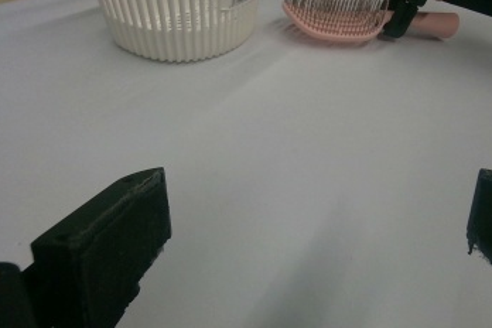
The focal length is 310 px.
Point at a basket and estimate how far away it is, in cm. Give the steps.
Position in the image: (171, 24)
Endpoints: (109, 25), (253, 25)
Size in pixels = 253 - 109 = 144 px
Actual size ~ 13.1 cm
Depth = focal length * actual size / size in pixels = 310 * 13.1 / 144 = 28.2 cm
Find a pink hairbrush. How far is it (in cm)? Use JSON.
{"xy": [347, 19], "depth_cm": 36.0}
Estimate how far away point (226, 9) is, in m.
0.264
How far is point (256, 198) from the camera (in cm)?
19.7
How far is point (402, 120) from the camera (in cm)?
27.3
